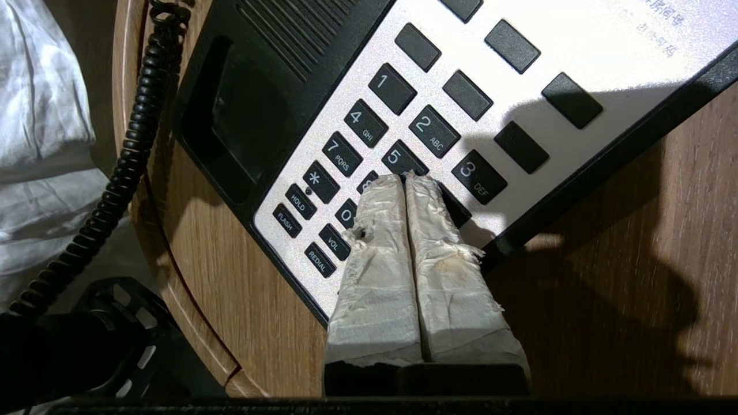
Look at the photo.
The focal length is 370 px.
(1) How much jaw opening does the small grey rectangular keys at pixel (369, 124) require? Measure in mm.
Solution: 11 millimetres.
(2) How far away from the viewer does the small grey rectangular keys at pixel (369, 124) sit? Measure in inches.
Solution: 5.4 inches.
